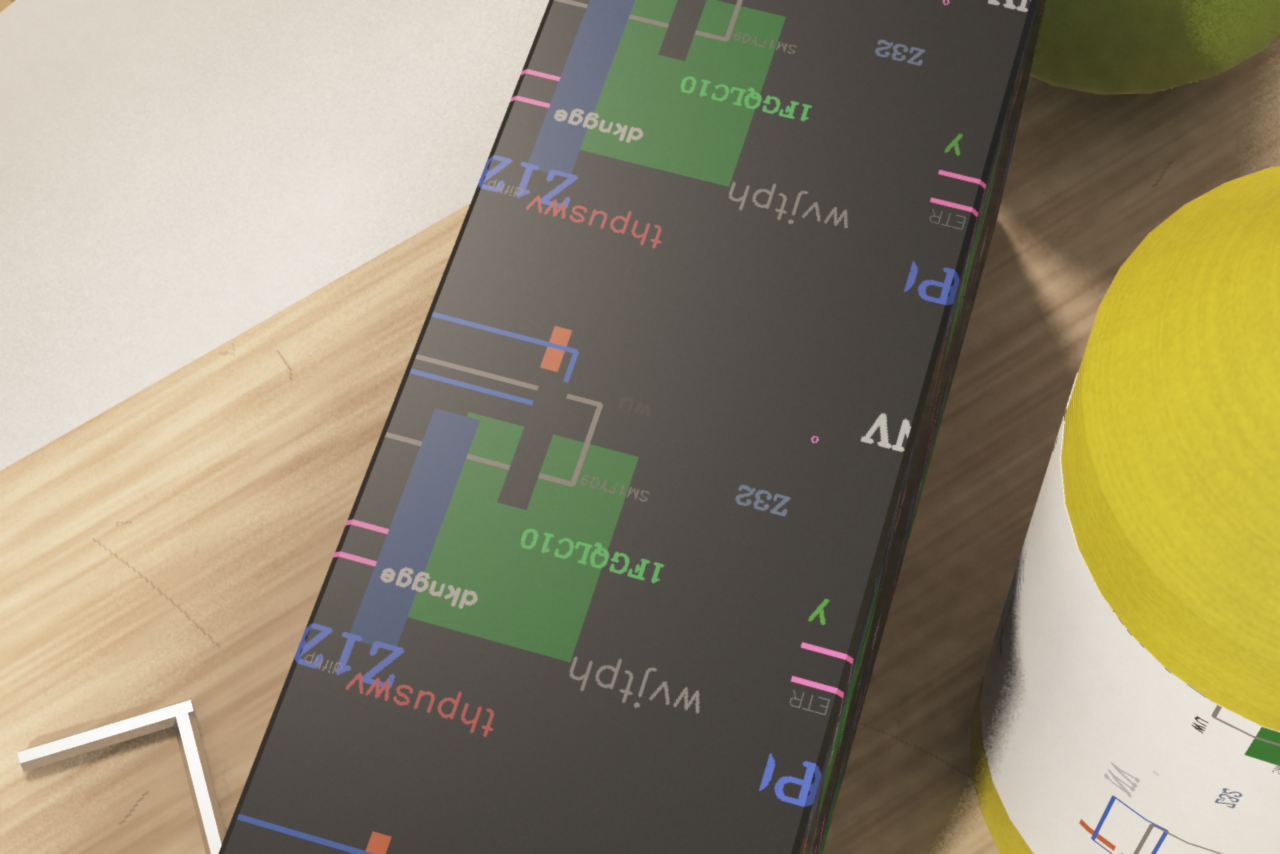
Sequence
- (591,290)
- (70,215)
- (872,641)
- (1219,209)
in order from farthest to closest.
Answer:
(70,215) > (872,641) > (591,290) > (1219,209)

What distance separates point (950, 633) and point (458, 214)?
109 mm

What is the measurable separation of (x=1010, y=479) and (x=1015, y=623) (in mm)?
72

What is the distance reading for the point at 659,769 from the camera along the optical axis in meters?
0.270

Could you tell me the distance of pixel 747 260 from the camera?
299 millimetres

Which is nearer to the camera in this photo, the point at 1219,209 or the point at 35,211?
the point at 1219,209

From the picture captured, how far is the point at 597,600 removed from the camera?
279 mm

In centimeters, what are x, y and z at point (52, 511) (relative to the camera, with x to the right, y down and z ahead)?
(-9.3, 1.3, 39.2)

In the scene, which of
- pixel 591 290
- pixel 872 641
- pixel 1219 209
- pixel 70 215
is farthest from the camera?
pixel 70 215

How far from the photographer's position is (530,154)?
12.04 inches

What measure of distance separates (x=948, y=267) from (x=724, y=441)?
0.118ft

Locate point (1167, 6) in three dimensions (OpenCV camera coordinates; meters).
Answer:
(0.081, -0.064, 0.379)

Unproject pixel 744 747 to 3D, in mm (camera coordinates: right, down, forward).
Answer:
(11, 35, 271)

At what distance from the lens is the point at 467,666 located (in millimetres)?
275

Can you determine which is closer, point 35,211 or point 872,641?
point 872,641

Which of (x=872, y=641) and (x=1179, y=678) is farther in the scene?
(x=872, y=641)

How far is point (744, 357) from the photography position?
293mm

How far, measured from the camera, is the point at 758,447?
11.31 inches

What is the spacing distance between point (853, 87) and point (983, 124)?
17mm

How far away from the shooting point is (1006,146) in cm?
35.2

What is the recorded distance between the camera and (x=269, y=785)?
269mm

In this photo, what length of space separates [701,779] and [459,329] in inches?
2.47

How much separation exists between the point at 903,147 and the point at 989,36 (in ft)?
0.067
